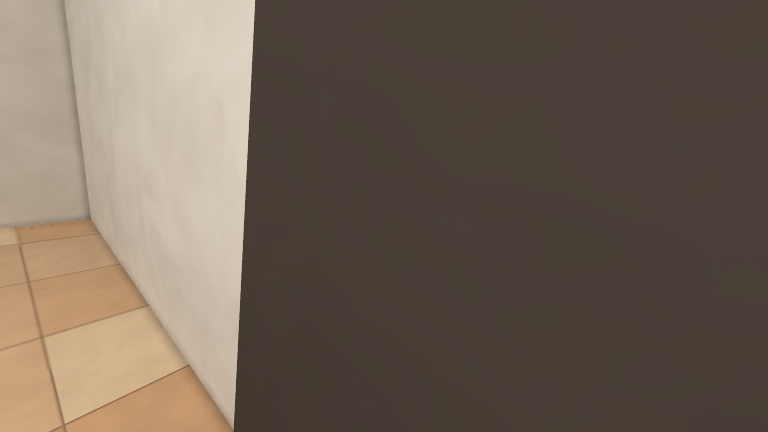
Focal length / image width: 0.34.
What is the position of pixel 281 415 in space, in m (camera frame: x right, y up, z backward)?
(-0.243, -0.474, -0.667)

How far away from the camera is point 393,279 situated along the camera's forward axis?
1.356 ft

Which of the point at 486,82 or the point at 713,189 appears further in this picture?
the point at 486,82

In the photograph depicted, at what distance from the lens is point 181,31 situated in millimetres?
820

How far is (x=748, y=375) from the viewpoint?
0.218 m

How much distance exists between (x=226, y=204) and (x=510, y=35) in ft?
2.557

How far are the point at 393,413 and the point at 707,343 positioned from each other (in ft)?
1.289

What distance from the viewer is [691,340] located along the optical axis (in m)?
0.234

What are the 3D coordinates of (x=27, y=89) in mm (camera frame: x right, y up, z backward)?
(-2165, 768, -1706)

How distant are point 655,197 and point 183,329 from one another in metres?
1.483

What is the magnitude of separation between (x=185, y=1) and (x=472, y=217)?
0.997 metres

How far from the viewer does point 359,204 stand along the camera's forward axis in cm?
43.4

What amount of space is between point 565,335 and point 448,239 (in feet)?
0.508

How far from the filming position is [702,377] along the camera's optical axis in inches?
9.17

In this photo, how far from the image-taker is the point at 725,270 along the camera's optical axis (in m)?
0.218

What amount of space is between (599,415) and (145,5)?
5.032 ft

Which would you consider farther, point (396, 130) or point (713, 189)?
point (396, 130)

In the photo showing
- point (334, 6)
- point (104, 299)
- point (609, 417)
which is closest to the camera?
point (609, 417)

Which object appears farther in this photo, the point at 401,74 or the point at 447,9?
the point at 401,74

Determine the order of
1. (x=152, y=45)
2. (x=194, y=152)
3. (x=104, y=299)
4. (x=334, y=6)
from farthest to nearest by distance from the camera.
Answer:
(x=104, y=299), (x=152, y=45), (x=194, y=152), (x=334, y=6)

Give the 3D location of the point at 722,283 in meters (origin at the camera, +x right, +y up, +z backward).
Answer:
(0.264, -0.053, -0.219)

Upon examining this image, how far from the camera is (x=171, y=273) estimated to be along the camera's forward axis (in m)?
1.158

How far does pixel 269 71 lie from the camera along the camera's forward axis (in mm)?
525
